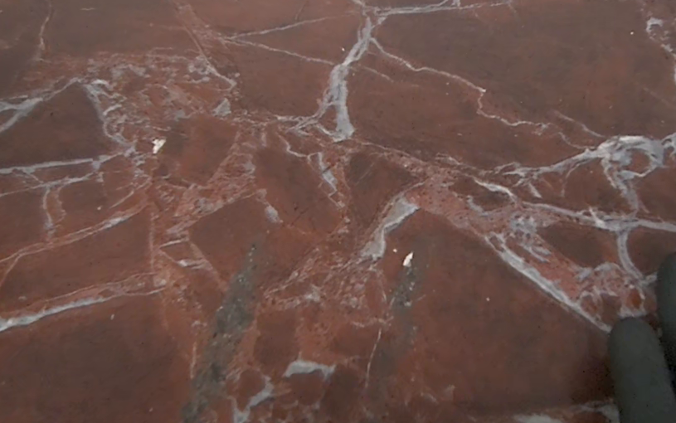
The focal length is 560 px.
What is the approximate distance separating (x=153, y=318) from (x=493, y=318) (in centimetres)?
10.9

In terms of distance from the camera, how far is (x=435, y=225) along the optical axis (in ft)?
0.679

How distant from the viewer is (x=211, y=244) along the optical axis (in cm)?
19.6

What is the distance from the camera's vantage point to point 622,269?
20.2cm

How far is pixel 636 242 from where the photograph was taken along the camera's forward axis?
209 mm

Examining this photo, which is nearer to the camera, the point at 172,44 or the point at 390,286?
the point at 390,286

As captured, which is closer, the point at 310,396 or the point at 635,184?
the point at 310,396

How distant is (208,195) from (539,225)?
12.4 cm

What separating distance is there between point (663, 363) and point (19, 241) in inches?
8.04

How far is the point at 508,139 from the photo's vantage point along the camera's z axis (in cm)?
23.2

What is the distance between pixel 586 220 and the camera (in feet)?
0.699

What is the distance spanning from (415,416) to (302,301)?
0.159 ft

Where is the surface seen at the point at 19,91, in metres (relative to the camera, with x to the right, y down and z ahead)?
(-0.124, -0.045, 0.226)

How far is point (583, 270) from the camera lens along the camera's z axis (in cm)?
20.1

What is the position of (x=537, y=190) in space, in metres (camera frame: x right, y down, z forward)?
(0.080, -0.008, 0.218)

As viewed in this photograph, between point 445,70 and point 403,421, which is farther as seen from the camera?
point 445,70

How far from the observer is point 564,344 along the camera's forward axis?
18.5 centimetres

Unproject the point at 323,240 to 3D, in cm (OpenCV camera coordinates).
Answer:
(-0.5, 0.9, 20.1)

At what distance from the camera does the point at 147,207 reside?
0.203 m

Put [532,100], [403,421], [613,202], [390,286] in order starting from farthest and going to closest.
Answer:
[532,100] → [613,202] → [390,286] → [403,421]

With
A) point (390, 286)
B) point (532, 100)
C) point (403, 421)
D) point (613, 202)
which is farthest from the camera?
point (532, 100)

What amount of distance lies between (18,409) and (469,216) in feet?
0.497

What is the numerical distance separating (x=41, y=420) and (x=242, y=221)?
7.8cm
